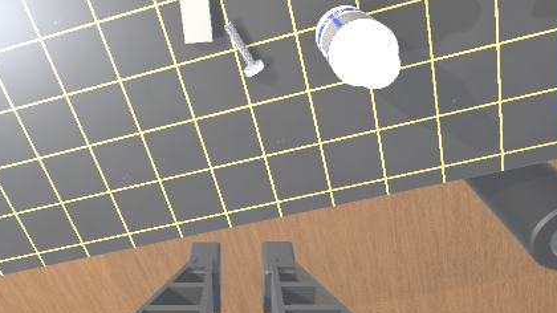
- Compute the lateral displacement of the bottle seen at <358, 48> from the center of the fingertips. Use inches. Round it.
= 3 to the right
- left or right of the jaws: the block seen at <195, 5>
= left
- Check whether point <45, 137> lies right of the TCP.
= no
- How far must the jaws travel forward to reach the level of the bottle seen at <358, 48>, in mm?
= 182
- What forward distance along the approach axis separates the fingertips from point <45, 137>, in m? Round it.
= 0.29
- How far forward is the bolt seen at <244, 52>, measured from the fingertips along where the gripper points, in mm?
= 274
